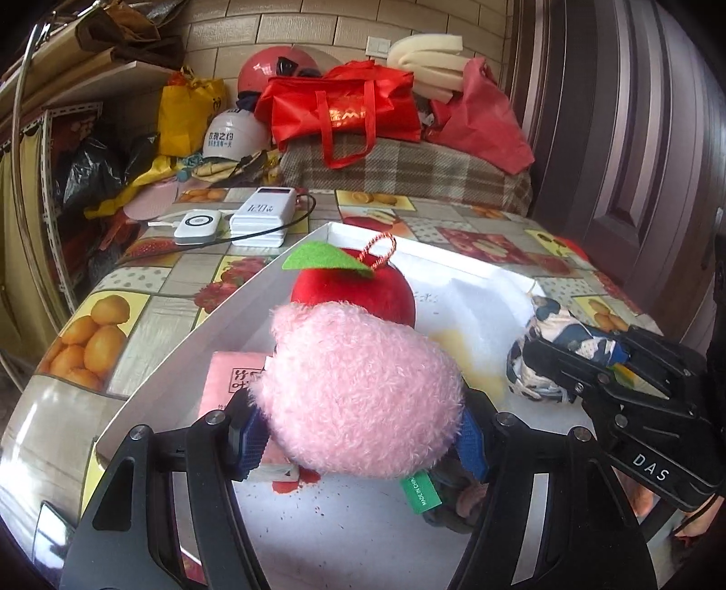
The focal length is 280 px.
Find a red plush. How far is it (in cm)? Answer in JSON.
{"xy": [384, 293], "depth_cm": 13.1}
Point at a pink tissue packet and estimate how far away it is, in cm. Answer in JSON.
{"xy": [230, 371], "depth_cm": 13.4}
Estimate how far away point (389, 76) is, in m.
0.548
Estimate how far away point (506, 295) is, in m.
0.263
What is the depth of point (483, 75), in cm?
51.7
